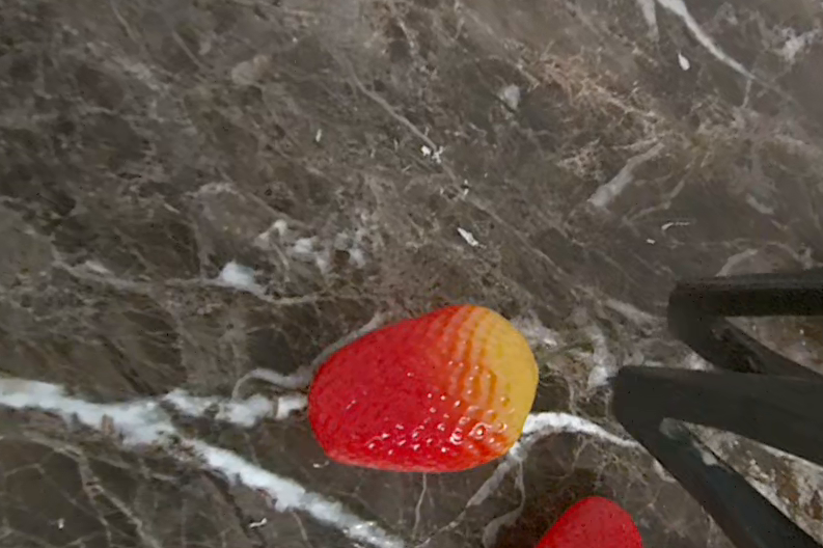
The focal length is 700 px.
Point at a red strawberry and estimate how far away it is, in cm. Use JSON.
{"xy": [419, 400], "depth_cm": 17.6}
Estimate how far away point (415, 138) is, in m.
0.217
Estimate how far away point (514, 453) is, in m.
0.216
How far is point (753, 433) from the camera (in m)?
0.157
